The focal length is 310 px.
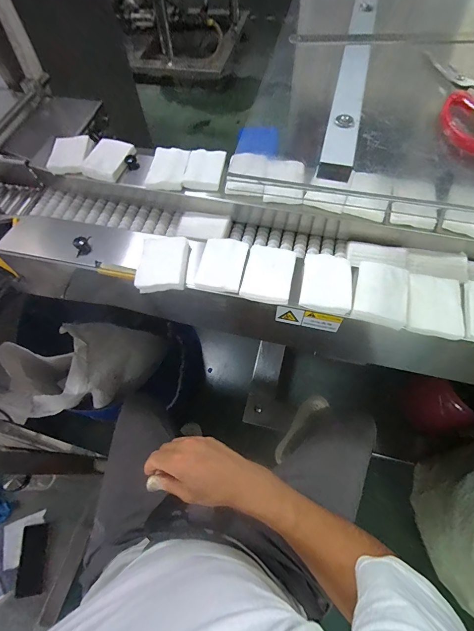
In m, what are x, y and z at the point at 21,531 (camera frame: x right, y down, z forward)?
(-0.584, 0.589, 0.814)

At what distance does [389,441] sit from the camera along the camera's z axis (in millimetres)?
1101

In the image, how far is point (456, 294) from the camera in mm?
460

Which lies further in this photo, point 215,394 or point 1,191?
point 215,394

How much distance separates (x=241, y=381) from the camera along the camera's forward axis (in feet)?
4.573

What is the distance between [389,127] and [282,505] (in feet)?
1.410

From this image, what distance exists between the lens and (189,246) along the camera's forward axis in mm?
531

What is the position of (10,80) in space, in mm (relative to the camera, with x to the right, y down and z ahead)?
(-695, -721, 967)

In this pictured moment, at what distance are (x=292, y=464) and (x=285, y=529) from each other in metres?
0.259

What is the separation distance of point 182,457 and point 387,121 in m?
0.438

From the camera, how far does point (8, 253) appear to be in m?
0.546

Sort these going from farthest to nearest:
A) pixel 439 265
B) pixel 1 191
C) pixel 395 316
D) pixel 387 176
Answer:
pixel 1 191 → pixel 439 265 → pixel 395 316 → pixel 387 176

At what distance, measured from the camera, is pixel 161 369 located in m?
0.931

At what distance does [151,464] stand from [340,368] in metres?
0.866

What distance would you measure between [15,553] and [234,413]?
82.8 cm

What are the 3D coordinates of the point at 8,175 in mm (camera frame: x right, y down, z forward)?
(-534, -326, 728)

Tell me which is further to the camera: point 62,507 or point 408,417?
point 408,417

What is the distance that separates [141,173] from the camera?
2.120 ft

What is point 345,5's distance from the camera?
1.570 ft

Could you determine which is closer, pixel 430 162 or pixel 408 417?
pixel 430 162

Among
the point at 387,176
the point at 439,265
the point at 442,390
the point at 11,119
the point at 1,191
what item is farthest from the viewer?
the point at 442,390

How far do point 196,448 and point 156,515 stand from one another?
23.8 centimetres

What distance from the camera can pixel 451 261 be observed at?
54.4 centimetres
